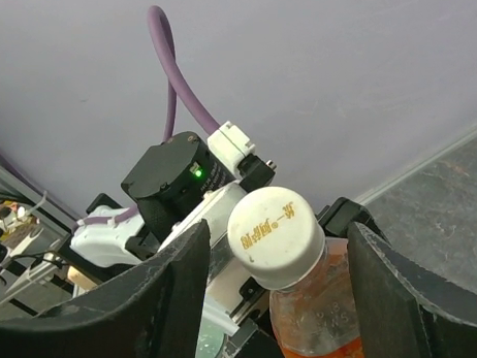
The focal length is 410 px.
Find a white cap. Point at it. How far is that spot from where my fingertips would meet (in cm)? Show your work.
Where the fingertips would meet: at (279, 231), depth ≈ 14.9 cm
White cap: at (276, 235), depth ≈ 13.0 cm
Forward = object depth - fingertip depth = 13.0 - 14.9 = -1.9 cm
Right of the fingertips ≈ -0.1 cm
Down from the fingertips ≈ -0.1 cm
Total distance = √(forward² + right² + down²) = √((-1.9)² + (-0.1)² + (-0.1)²) = 1.9 cm
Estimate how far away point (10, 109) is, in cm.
58.2
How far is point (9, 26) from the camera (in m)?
0.53
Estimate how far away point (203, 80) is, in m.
0.64
